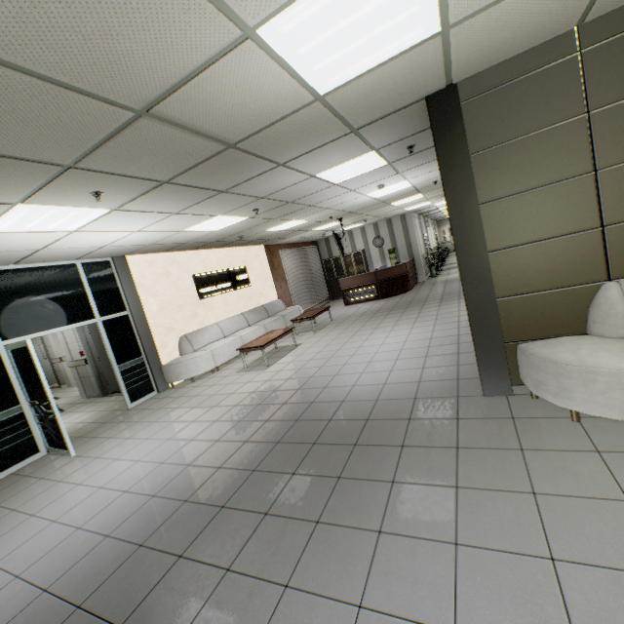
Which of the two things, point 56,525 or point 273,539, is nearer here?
point 273,539

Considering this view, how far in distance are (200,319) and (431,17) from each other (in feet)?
26.8

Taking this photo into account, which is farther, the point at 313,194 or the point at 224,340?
the point at 224,340

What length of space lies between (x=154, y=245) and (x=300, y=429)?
5.34 metres

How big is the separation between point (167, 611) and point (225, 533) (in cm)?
60

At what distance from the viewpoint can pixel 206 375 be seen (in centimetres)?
788

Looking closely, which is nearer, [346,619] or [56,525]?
[346,619]

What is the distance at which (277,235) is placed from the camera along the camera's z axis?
10.5m

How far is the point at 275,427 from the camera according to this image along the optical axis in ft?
13.7

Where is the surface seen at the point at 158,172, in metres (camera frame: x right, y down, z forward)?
(-1.61, -1.47, 3.27)

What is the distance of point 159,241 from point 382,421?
575 cm

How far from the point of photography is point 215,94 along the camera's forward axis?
224 centimetres

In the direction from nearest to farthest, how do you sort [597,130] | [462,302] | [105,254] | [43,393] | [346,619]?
1. [346,619]
2. [597,130]
3. [43,393]
4. [105,254]
5. [462,302]

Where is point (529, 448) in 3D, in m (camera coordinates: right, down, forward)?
(1.84, 1.15, 2.63)

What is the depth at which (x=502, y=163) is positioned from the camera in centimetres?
305

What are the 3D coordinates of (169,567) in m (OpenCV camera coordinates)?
(-1.09, 1.95, 2.38)

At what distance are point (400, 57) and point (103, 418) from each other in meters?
7.78

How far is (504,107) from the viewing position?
2945 mm

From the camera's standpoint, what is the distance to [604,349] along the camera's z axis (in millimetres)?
2639

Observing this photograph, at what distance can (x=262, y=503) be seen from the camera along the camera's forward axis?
9.21 ft

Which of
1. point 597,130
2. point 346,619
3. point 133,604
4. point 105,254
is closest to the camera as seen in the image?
point 346,619

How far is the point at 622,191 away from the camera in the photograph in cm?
274

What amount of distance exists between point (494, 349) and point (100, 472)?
17.1ft
